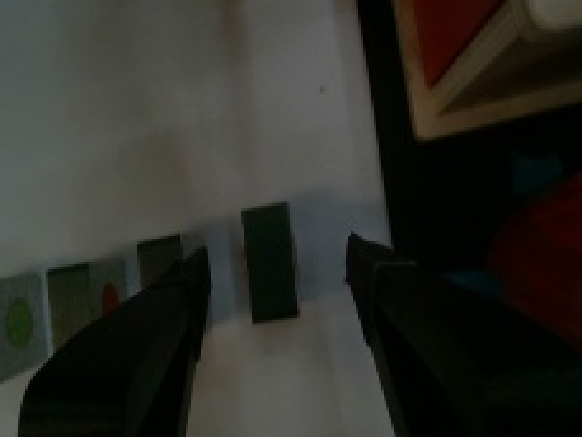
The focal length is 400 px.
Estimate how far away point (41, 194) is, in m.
0.220
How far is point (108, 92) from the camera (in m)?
0.220
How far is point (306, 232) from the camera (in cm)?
20.3
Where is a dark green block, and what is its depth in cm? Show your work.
Pixel: (268, 229)
Edges: (246, 265), (294, 260)
Apparent size = √((294 - 246)² + (265 - 260)²) = 48 px
Actual size ≈ 2.1 cm
Distance from the camera = focal length · actual size / apparent size = 400 · 2.1 / 48 = 17.5 cm
